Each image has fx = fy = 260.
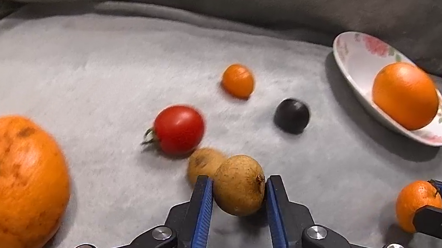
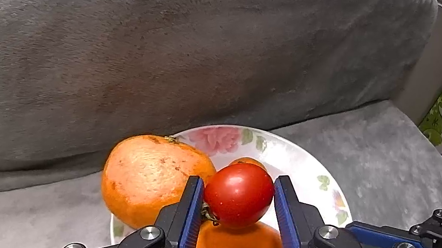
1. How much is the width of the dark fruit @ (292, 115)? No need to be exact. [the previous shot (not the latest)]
Side to side, the width of the dark fruit @ (292, 115) is about 3 cm.
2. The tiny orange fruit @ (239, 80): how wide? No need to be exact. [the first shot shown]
The tiny orange fruit @ (239, 80) has a width of 3 cm.
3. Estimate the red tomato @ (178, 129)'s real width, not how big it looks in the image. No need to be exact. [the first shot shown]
The real-world width of the red tomato @ (178, 129) is close to 3 cm.
